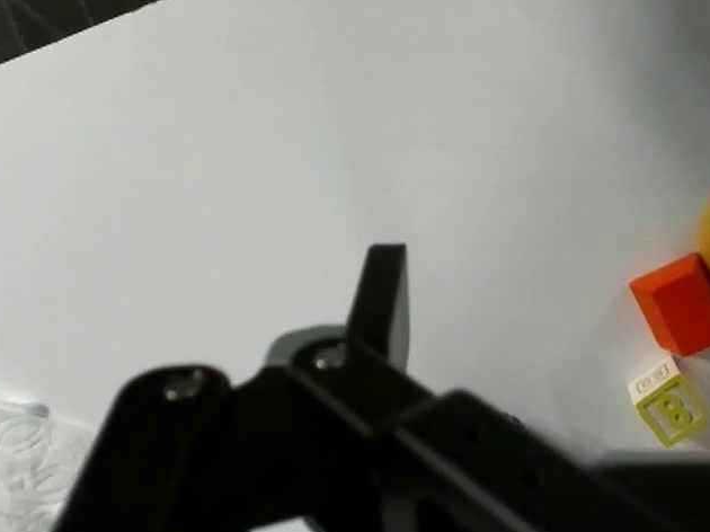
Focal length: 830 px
<question>To slide the lettered block located at x=669, y=405 to the horizontal centre of the photo, which way should it move, left or right?</question>
<answer>left</answer>
<question>Which border of the frame, left or right, lies furthest from the lettered block located at x=669, y=405?</question>
<answer>left</answer>
